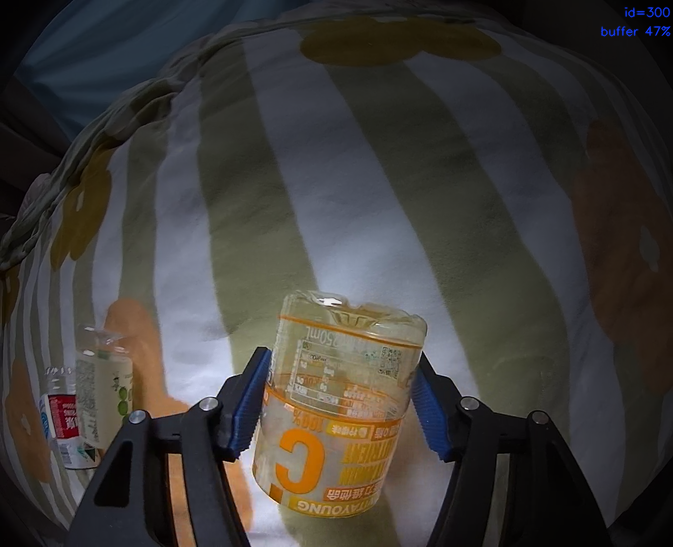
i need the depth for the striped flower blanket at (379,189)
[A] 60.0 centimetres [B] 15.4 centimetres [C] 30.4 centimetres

[B] 15.4 centimetres

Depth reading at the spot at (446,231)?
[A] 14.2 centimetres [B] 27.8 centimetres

[A] 14.2 centimetres

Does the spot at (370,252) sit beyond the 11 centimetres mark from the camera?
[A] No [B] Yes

[B] Yes

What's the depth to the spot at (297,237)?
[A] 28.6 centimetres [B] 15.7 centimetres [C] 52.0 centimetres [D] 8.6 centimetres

[B] 15.7 centimetres

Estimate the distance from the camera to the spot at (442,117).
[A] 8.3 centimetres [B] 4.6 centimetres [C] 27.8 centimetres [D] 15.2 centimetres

[D] 15.2 centimetres

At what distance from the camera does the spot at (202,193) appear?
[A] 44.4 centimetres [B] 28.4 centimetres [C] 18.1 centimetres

[C] 18.1 centimetres

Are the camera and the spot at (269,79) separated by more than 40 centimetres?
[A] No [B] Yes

[A] No

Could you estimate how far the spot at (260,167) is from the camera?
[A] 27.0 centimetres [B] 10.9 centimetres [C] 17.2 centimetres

[C] 17.2 centimetres

